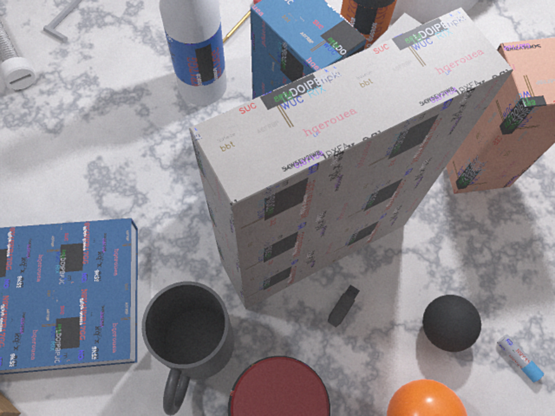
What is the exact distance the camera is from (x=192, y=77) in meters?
0.613

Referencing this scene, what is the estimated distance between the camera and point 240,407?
0.411 meters

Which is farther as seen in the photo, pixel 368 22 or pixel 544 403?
pixel 368 22

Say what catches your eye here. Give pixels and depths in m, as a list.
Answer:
- mug [187,336]: 0.556 m
- box [341,152]: 0.322 m

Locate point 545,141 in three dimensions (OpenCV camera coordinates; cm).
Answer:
(26.0, -6.4, 53.0)

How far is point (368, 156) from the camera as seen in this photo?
0.352 metres

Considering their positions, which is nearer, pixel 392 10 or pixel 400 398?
pixel 400 398

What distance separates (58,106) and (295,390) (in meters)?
0.452

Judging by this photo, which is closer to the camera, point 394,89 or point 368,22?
point 394,89

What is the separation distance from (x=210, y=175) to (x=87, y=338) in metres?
0.278

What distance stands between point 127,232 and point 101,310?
8.3 cm

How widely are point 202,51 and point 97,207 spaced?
0.683ft

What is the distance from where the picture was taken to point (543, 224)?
2.028 feet

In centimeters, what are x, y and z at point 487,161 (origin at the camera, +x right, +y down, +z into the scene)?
(21.4, -4.7, 55.5)

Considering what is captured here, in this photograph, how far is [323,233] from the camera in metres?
0.462

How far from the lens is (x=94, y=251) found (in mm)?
558

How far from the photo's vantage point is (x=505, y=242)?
609 mm

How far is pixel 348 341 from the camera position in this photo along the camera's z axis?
22.17 inches
